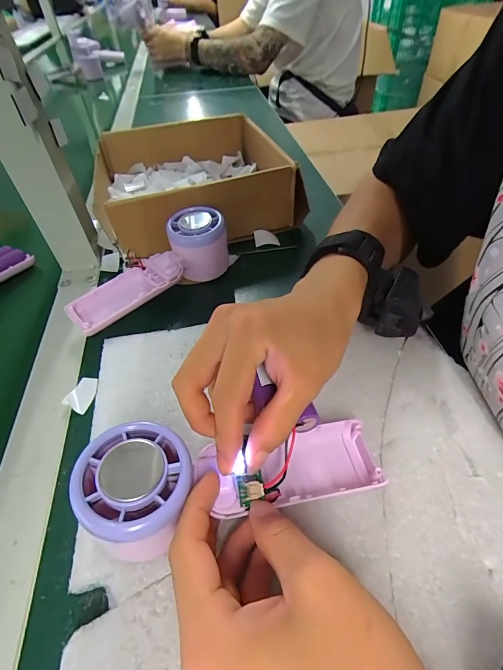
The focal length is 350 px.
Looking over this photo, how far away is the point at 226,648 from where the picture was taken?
0.12m

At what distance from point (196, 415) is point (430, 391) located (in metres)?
0.17

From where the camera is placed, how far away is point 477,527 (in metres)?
0.19

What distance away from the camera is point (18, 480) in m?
0.23

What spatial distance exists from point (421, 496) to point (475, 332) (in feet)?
0.36

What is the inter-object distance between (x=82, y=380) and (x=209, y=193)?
0.704 feet

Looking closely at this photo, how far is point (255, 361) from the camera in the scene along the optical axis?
17.8 cm

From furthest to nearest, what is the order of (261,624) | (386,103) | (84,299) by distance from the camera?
1. (386,103)
2. (84,299)
3. (261,624)

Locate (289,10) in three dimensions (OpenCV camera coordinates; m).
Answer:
(0.098, -0.835, 0.896)

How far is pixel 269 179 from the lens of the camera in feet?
1.19

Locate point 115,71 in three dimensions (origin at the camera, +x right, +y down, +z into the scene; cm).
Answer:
(-43.7, -84.8, 111.9)

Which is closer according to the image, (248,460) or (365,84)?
(248,460)

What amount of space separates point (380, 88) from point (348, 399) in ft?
8.66

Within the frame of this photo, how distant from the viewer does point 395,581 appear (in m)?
0.18

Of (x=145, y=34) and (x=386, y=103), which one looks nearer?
(x=145, y=34)

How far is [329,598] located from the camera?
123 millimetres

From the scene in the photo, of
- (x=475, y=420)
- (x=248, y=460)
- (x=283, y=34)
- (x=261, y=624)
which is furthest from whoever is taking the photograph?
(x=283, y=34)

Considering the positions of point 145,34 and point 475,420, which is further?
point 145,34

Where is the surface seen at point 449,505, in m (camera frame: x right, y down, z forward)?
(0.113, 0.098, 0.200)

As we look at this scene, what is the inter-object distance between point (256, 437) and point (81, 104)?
4.585 ft

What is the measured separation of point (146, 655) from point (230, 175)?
1.677 feet

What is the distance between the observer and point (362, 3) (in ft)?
3.48

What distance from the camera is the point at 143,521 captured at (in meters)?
0.15
